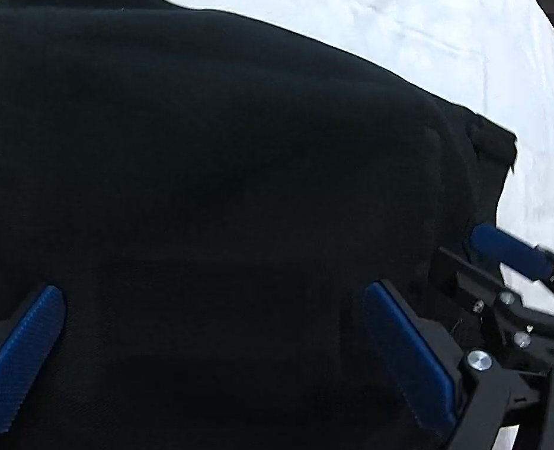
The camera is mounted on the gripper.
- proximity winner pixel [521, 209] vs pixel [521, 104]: pixel [521, 209]
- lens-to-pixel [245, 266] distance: 5.1 inches
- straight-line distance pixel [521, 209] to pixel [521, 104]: 6.4 inches
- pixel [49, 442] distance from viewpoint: 3.6 inches
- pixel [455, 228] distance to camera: 7.2 inches
